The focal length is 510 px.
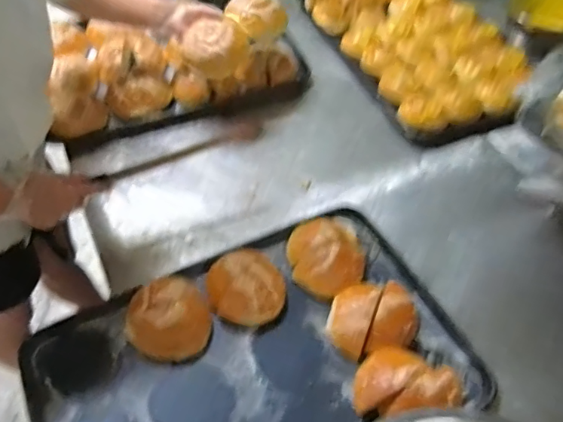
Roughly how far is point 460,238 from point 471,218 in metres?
0.054

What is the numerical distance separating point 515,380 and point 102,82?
0.991 m

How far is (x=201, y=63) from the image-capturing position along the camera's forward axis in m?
0.971

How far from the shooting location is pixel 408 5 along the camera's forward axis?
1.295 meters

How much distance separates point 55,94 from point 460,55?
89.4 cm

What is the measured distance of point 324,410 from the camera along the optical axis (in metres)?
0.738

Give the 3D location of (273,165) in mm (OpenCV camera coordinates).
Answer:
(-15, -91, 1022)

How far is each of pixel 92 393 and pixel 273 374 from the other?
0.260 meters

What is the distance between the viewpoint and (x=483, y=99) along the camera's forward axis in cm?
108.5

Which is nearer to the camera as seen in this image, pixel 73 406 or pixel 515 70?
pixel 73 406

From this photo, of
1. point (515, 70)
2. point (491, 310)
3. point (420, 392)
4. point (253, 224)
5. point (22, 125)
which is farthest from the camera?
point (515, 70)

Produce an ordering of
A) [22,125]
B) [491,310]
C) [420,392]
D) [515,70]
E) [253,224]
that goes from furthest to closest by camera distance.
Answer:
[515,70], [253,224], [491,310], [22,125], [420,392]

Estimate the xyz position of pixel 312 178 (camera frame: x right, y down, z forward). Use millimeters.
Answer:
(61, -64, 1007)

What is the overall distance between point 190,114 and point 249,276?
0.457 m

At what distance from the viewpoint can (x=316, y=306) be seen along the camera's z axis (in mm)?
839

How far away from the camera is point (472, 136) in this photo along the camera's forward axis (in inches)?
43.15

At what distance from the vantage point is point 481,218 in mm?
946

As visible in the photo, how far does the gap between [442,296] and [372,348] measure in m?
0.172

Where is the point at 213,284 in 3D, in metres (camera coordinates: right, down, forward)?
(-0.108, 0.117, 0.820)

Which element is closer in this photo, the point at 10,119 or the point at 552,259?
the point at 10,119

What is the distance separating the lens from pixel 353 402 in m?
0.735

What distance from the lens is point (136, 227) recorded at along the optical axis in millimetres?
929

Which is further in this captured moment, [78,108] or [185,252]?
[78,108]
